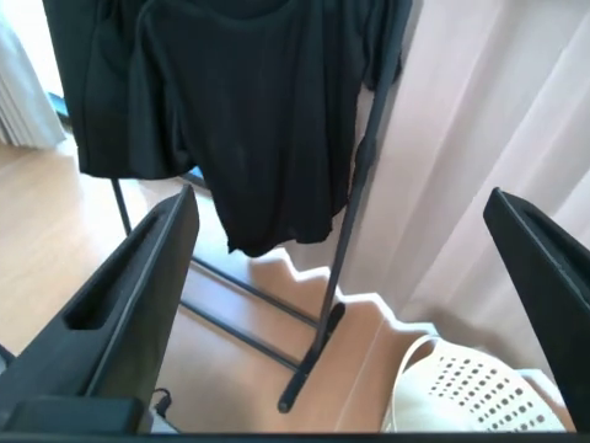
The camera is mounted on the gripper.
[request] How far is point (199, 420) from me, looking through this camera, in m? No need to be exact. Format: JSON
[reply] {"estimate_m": 1.1}
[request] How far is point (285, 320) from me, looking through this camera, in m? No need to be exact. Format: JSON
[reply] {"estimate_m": 1.3}
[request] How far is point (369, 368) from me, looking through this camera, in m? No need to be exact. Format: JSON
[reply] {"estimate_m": 1.2}
